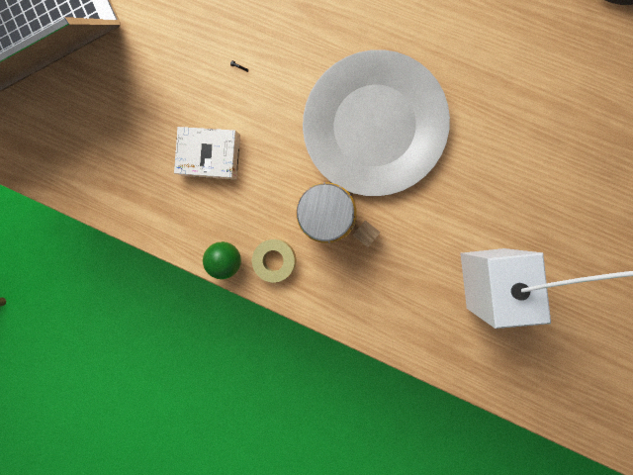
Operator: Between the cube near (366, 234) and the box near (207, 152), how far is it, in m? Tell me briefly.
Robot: Estimated: 0.267 meters.
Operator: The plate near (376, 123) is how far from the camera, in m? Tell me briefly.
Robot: I'd estimate 0.609 meters.
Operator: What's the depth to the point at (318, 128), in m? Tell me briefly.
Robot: 0.610 meters.
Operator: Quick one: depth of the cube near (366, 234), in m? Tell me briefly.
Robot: Estimated at 0.589 meters.
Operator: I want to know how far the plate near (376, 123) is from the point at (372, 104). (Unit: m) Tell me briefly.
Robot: The distance is about 0.029 meters.
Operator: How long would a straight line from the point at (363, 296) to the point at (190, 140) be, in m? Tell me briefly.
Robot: I'd say 0.353 meters.
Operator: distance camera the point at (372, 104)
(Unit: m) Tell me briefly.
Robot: I'd estimate 0.610 meters.
